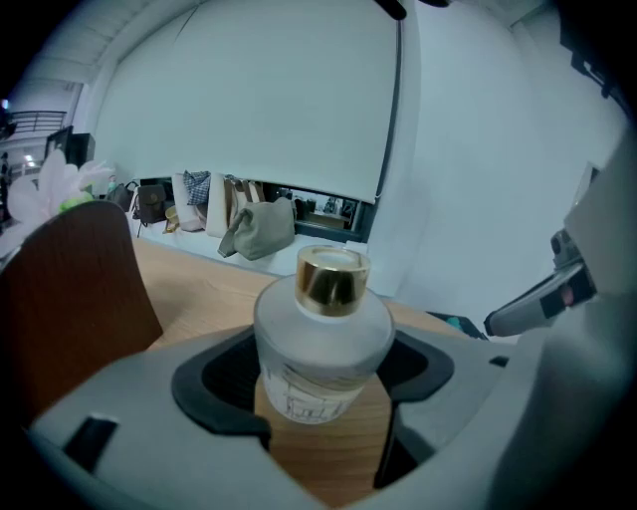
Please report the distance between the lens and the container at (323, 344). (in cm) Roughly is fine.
7cm
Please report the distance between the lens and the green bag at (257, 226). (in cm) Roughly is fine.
41cm
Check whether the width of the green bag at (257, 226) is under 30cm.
yes
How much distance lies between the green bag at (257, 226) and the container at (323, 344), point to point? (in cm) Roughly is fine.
41cm
